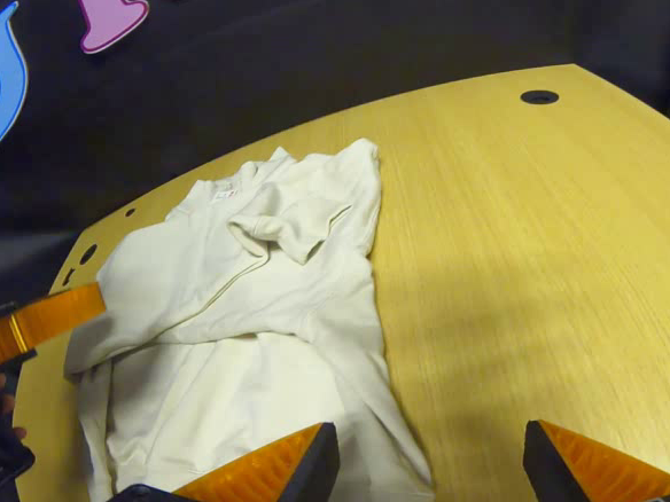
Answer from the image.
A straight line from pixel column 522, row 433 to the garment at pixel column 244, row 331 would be 21.8 cm long.
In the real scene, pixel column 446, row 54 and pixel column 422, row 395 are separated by 54.0 cm, point to point.
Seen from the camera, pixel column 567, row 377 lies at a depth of 17.1 cm.
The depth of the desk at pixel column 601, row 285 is 19.9 cm.
